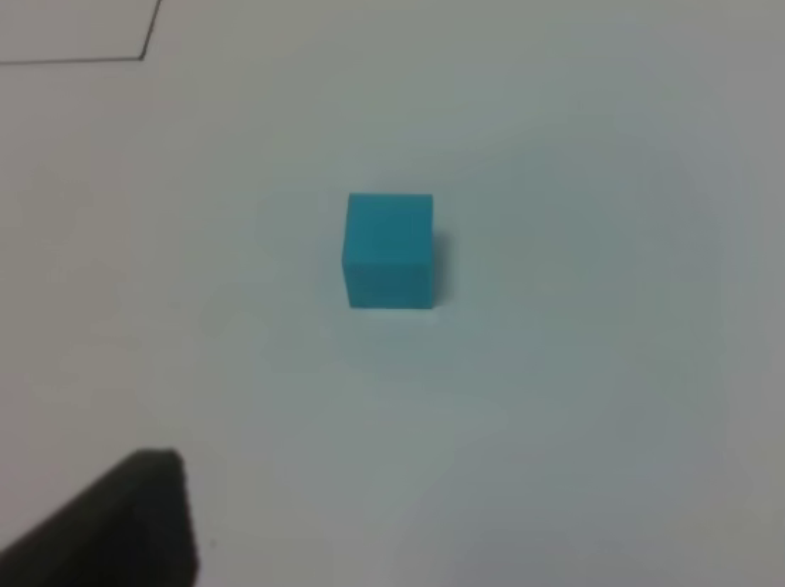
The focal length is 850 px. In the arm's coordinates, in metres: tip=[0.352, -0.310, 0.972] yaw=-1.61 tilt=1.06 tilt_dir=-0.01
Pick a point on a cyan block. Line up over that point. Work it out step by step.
Cyan block: at (386, 263)
Where the gripper would land: below the picture
Offset right in the picture ≈ -0.039 m
Offset up in the picture ≈ 0.170 m
Picture right, in the arm's axes = (cos(yaw), sin(yaw)) = (cos(-1.61), sin(-1.61)) = (-0.039, -0.999)
Picture up, in the arm's axes = (-sin(yaw), cos(yaw)) = (0.999, -0.039)
Move = offset right · picture right + offset up · picture up = -0.039 · (-0.039, -0.999) + 0.170 · (0.999, -0.039) = (0.171, 0.032) m
Target = tip + move = (0.352, -0.310) + (0.171, 0.032) = (0.523, -0.278) m
Length of the move = √(0.171² + 0.032²) = 0.174 m
Lined up already (within 0.02 m)? 0.174 ≥ 0.02, so no
